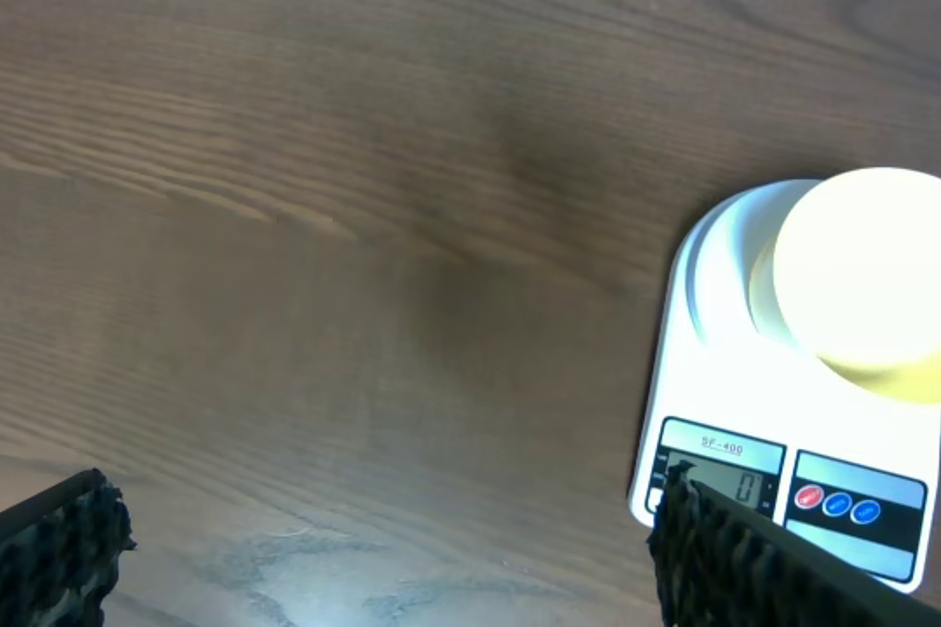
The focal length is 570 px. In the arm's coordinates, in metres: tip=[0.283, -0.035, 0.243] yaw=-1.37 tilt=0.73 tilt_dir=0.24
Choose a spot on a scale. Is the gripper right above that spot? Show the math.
Scale: pixel (809, 446)
Where the gripper would land: (406, 482)
Gap right in the image ≈ 0.223 m
Gap up in the image ≈ 0.020 m
Image right, in the arm's axes = (cos(yaw), sin(yaw)) = (cos(-1.37), sin(-1.37)) = (0.199, -0.980)
Image up, in the arm's axes = (-sin(yaw), cos(yaw)) = (0.980, 0.199)
Move = gap right × image right + gap up × image up = 0.223 × (0.199, -0.980) + 0.020 × (0.980, 0.199) = (0.064, -0.215) m
Target = tip + move = (0.283, -0.035) + (0.064, -0.215) = (0.347, -0.250) m
Length of the move = √(0.064² + (-0.215)²) = 0.224 m
Lined up (within 0.02 m)? 0.224 ≥ 0.02, so no
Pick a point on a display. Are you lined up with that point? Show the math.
Display: pixel (731, 479)
Where the gripper would land: (406, 482)
Gap right in the image ≈ 0.181 m
Gap up in the image ≈ 0.002 m
Image right, in the arm's axes = (cos(yaw), sin(yaw)) = (cos(-1.37), sin(-1.37)) = (0.199, -0.980)
Image up, in the arm's axes = (-sin(yaw), cos(yaw)) = (0.980, 0.199)
Move = gap right × image right + gap up × image up = 0.181 × (0.199, -0.980) + 0.002 × (0.980, 0.199) = (0.038, -0.177) m
Target = tip + move = (0.283, -0.035) + (0.038, -0.177) = (0.321, -0.212) m
Length of the move = √(0.038² + (-0.177)²) = 0.181 m
Lined up (within 0.02 m)? 0.181 ≥ 0.02, so no
